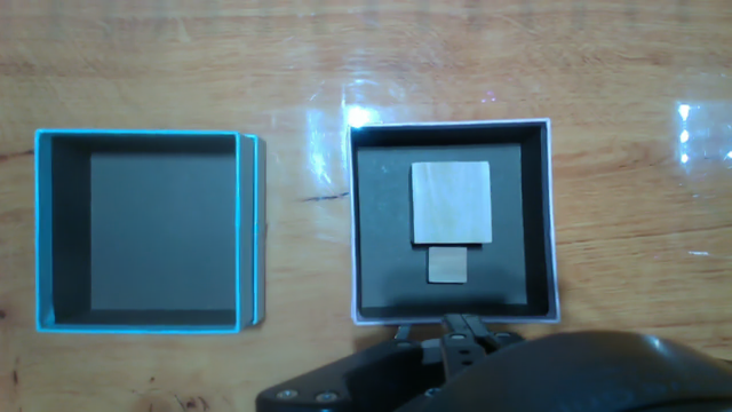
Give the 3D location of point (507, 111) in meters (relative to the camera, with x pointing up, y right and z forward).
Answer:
(0.084, 0.116, 0.450)

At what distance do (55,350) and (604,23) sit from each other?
55.1cm

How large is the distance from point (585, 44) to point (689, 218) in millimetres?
175

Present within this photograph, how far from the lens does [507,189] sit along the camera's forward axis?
1.446ft

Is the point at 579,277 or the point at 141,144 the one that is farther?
the point at 579,277

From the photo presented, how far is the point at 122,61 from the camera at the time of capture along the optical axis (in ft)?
1.472

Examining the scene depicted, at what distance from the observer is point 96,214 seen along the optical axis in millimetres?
442

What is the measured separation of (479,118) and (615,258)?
0.169m

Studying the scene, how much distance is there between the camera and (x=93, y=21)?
449 millimetres

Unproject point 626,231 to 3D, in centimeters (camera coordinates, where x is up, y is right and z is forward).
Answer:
(-2.1, 21.9, 45.0)

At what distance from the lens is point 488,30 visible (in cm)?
45.0

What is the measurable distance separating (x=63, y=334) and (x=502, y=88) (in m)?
0.434

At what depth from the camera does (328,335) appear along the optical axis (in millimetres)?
448

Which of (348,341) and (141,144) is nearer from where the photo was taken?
(141,144)

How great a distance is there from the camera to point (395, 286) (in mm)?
442

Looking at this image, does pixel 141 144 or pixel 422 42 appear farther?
pixel 422 42

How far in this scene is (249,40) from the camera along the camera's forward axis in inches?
17.69

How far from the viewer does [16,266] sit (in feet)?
1.467

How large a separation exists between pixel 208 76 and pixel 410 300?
26.0cm

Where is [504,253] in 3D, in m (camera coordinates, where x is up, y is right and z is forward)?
(-0.039, 0.112, 0.440)

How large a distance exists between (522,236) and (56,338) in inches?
16.08
